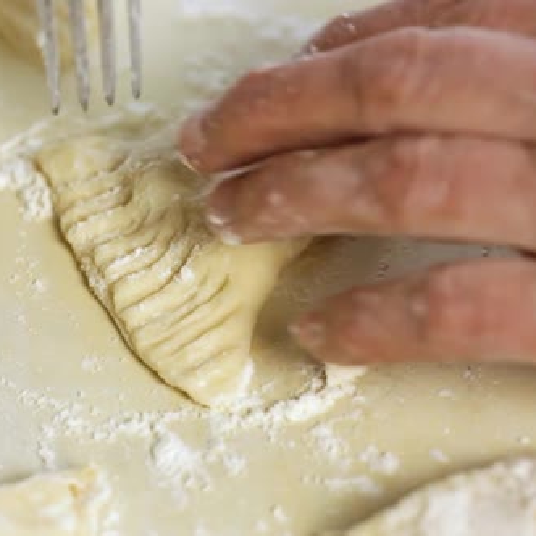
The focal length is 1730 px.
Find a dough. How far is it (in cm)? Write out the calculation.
Location: (163, 262)
Opposite edges: (70, 142), (247, 381)
Size in the image = √((247 − 70)² + (381 − 142)²) = 297 px
True size ≈ 6.3 cm
Distance = focal length × true size / size in the image = 1730 × 6.3 / 297 = 36.7 cm
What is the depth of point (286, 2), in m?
0.435
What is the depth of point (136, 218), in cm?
37.7
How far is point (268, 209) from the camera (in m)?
0.339
